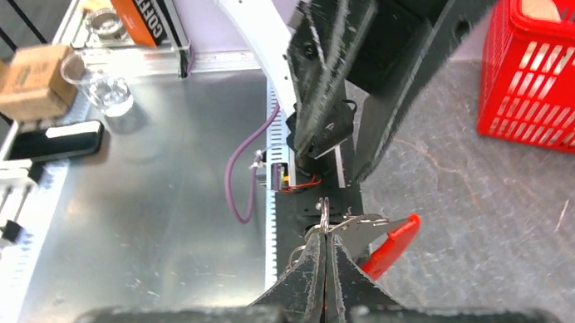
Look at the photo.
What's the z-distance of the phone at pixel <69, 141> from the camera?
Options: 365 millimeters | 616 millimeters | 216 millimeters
616 millimeters
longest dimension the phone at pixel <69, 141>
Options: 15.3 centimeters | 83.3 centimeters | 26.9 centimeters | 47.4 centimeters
15.3 centimeters
